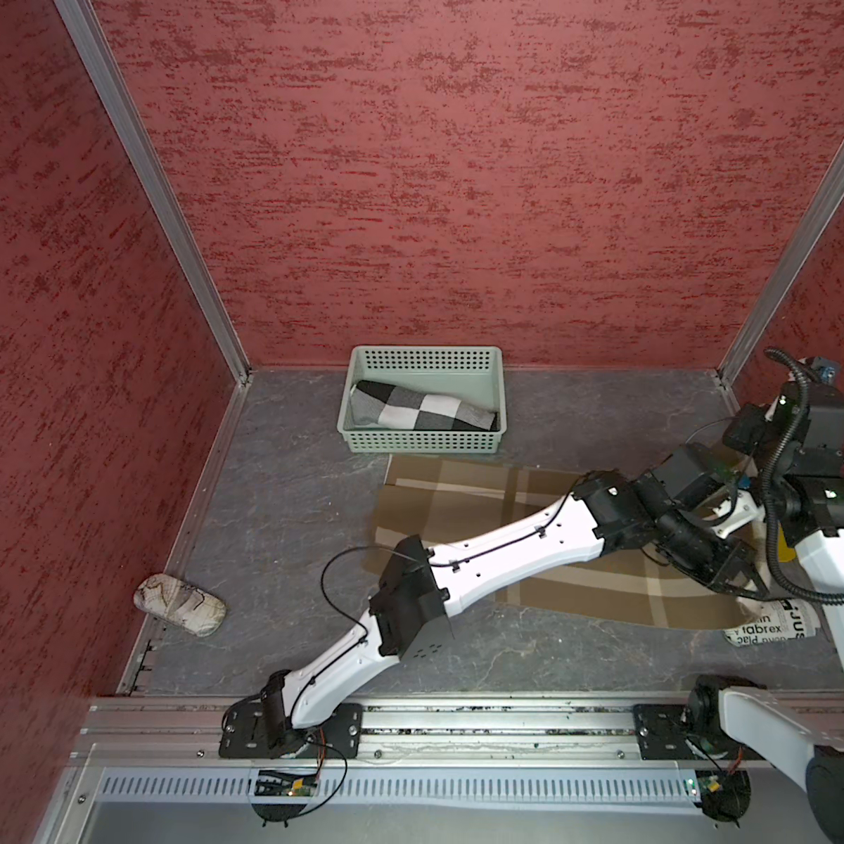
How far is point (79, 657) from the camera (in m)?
0.75
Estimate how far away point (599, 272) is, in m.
1.05
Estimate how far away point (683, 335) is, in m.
1.19
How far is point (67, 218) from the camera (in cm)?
72.5
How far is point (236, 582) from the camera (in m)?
0.90
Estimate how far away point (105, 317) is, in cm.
79.9
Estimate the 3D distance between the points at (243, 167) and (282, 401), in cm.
48.5
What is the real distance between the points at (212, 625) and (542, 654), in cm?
54.2
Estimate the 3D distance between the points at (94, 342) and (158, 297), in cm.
20.5
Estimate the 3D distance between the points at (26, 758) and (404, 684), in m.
0.50
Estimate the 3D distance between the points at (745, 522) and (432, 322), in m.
0.76
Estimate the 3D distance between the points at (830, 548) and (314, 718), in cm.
60.3
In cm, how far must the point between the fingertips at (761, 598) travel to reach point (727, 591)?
5.9
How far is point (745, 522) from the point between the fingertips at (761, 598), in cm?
10.9
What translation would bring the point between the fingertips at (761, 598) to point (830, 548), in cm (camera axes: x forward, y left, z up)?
-16.2, 3.2, 10.3
